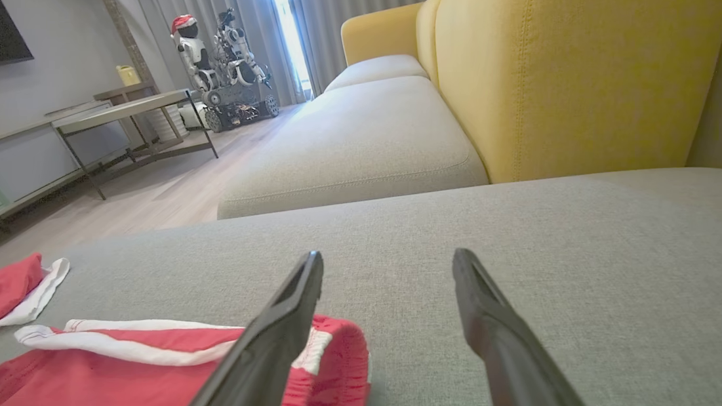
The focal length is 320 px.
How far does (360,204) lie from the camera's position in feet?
1.431

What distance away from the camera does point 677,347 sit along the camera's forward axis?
167 millimetres

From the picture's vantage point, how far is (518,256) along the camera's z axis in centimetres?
26.4

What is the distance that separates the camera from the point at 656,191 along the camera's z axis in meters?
0.323

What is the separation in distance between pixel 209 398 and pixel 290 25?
399.3cm

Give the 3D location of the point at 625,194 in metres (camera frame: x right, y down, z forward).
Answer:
(0.285, -0.010, 0.325)

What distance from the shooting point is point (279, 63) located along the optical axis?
3641 mm

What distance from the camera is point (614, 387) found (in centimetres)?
15.6

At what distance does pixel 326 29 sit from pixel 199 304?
371.0 cm

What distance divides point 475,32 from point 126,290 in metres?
0.714

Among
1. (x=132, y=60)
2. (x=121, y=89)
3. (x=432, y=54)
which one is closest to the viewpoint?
(x=432, y=54)

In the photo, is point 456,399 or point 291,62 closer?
point 456,399

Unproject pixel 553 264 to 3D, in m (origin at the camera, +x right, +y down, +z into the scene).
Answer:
(0.157, 0.050, 0.247)

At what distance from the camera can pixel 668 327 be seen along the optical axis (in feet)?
0.586

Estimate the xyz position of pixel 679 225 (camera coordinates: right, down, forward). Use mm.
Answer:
(283, 19, 260)

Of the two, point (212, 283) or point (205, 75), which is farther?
point (205, 75)

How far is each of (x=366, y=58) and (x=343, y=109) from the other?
6.437 feet

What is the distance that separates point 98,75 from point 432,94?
3022 mm

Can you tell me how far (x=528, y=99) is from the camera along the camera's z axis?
484mm

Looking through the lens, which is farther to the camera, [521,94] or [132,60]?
[132,60]

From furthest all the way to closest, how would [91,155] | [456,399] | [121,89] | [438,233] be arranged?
[121,89]
[91,155]
[438,233]
[456,399]

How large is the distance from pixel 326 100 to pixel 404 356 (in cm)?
121.2

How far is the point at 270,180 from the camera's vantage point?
0.677m
